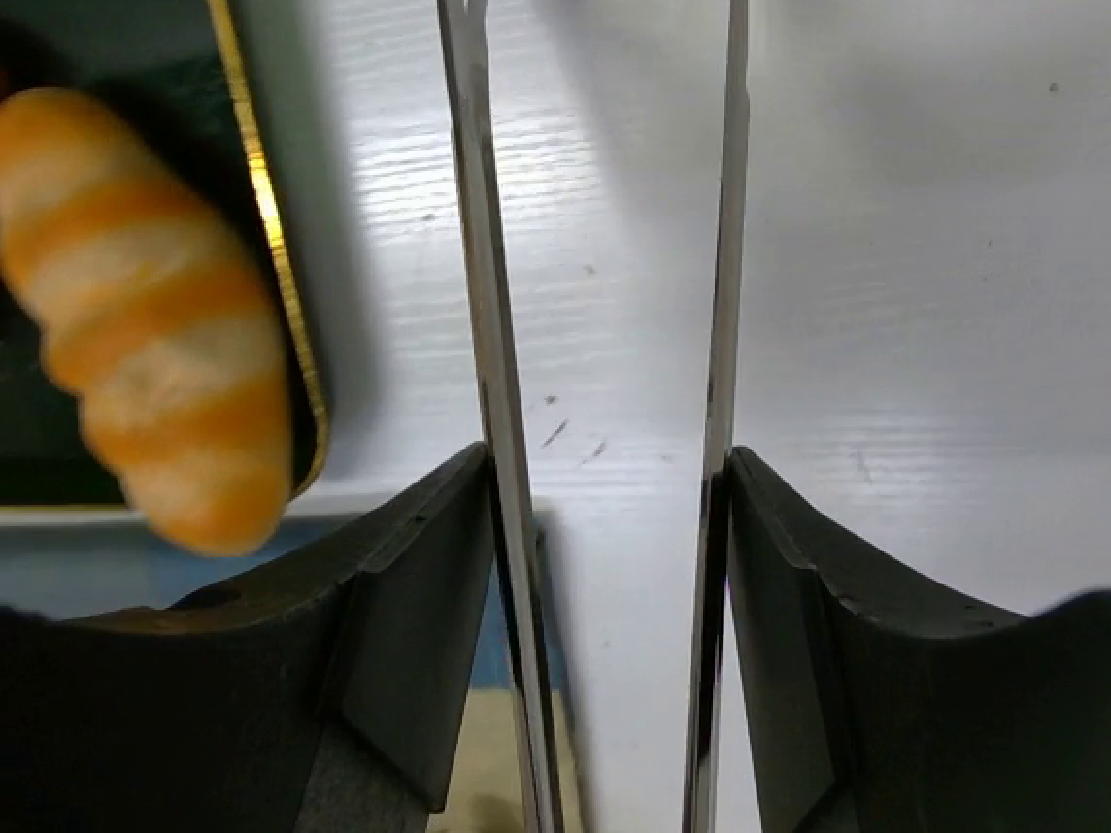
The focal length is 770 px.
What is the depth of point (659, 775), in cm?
28.1
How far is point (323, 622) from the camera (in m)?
0.070
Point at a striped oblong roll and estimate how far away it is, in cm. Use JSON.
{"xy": [148, 301], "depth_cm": 18.6}
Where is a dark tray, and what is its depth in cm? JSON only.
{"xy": [113, 12], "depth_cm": 19.9}
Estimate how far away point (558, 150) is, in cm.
20.3
